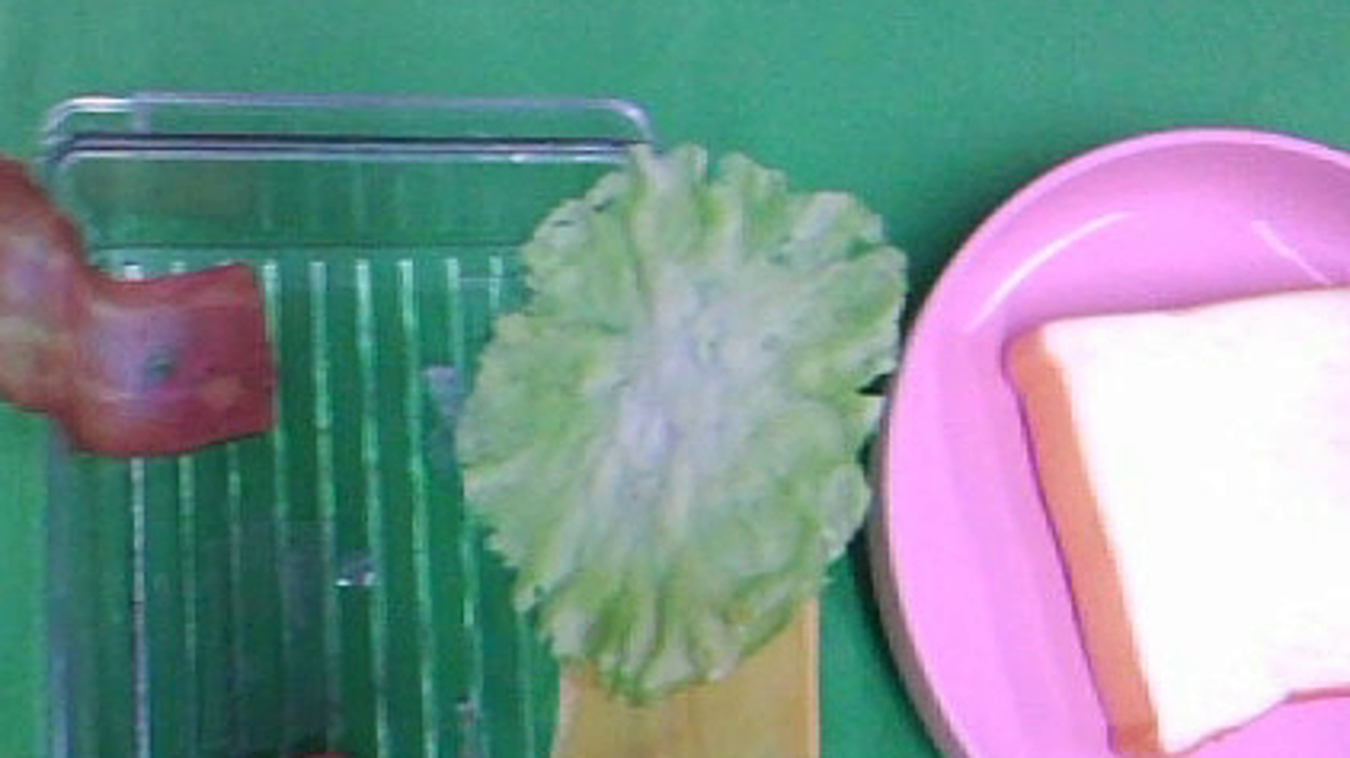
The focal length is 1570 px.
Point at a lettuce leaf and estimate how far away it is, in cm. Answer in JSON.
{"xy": [663, 426], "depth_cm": 33.5}
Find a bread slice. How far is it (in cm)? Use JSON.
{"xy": [1268, 468], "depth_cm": 39.0}
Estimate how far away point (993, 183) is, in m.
0.421
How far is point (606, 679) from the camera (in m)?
0.340
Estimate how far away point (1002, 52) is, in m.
0.429
